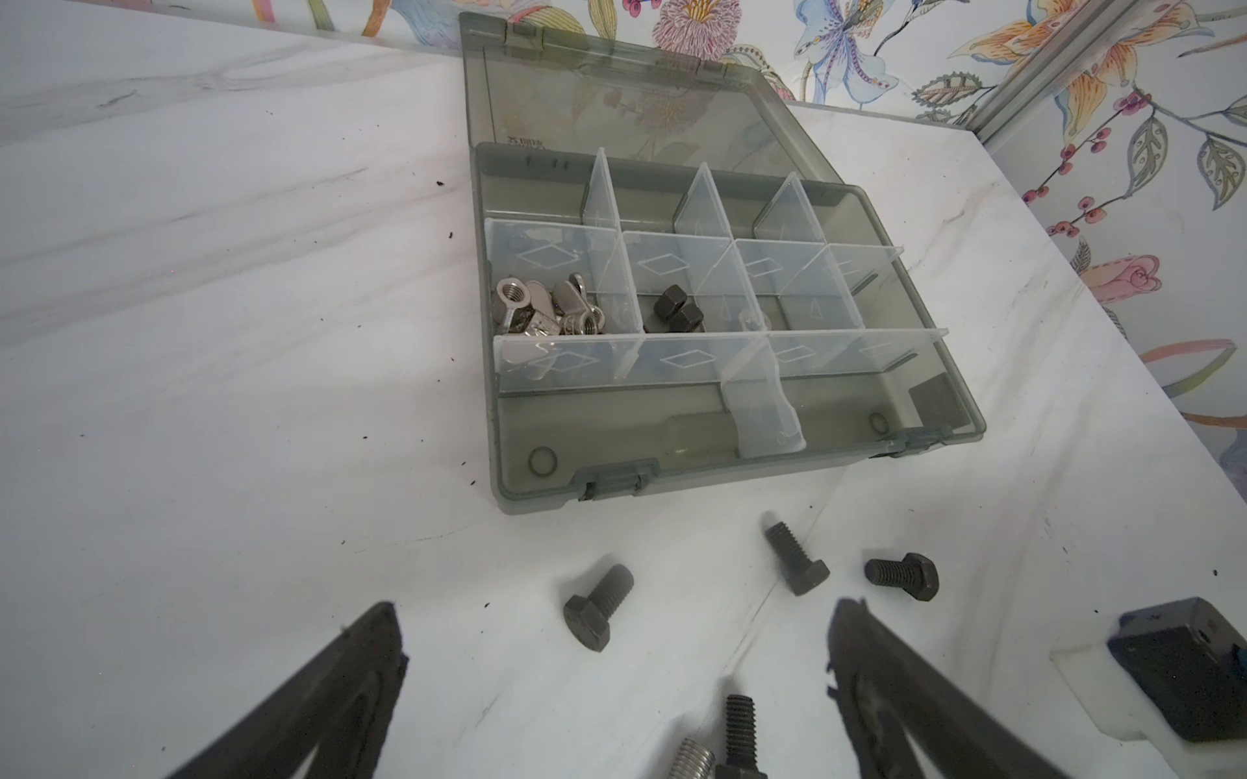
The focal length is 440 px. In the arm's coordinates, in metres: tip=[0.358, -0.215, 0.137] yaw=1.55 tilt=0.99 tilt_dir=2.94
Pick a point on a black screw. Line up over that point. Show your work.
Black screw: at (598, 607)
Where the gripper would land: (537, 632)
Gap right in the image ≈ 0.024 m
Gap up in the image ≈ 0.008 m
Image right, in the arm's axes = (cos(yaw), sin(yaw)) = (cos(1.55), sin(1.55)) = (0.021, 1.000)
Image up, in the arm's axes = (-sin(yaw), cos(yaw)) = (-1.000, 0.021)
Move = gap right * image right + gap up * image up = 0.024 * (0.021, 1.000) + 0.008 * (-1.000, 0.021) = (-0.007, 0.024) m
Goal = tip + move = (0.358, -0.215) + (-0.007, 0.024) = (0.351, -0.191) m
Distance to move = sqrt((-0.007)^2 + 0.024^2) = 0.025 m
Lined up to begin with (within 0.02 m)? 0.025 >= 0.02, so no
